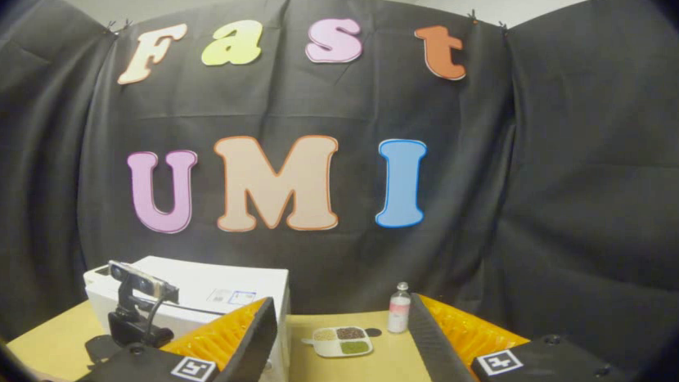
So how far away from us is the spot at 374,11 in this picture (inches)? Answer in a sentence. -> Measured from the camera, the spot at 374,11 is 33.4 in away.
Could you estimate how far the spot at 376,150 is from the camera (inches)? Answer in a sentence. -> Looking through the camera, the spot at 376,150 is about 32.9 in away.
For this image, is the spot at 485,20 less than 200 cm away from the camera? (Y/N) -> Y
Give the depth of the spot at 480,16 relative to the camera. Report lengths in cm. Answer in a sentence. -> From where the picture was taken, the spot at 480,16 is about 98.7 cm away.
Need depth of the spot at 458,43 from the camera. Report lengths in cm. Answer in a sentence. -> The spot at 458,43 lies at roughly 86.3 cm from the camera.
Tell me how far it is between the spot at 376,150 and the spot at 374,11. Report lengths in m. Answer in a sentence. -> The distance separating the spot at 376,150 and the spot at 374,11 is roughly 0.697 m.
